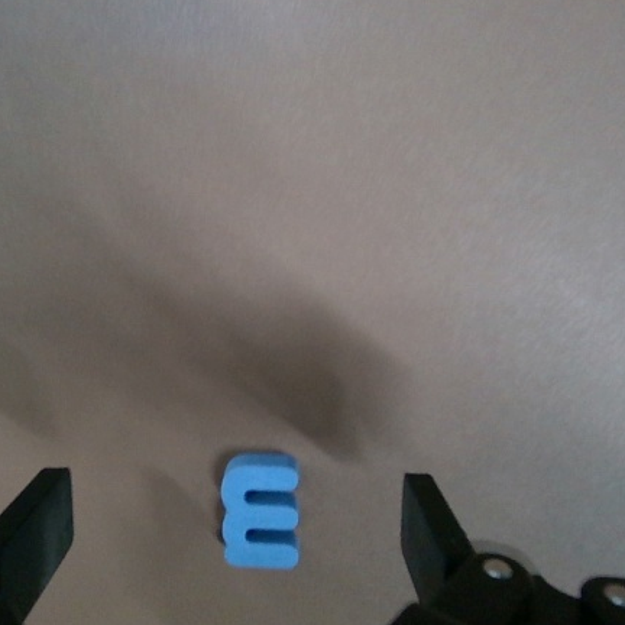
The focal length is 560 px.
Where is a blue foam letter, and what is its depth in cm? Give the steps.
Position in the image: (261, 481)
Endpoints: (260, 453), (260, 567)
Apparent size = 567 − 453 = 114 px
Real size ≈ 3.7 cm
Depth = focal length × real size / apparent size = 560 × 3.7 / 114 = 18.2 cm
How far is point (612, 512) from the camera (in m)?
0.172
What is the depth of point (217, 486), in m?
0.181
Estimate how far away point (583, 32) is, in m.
0.143
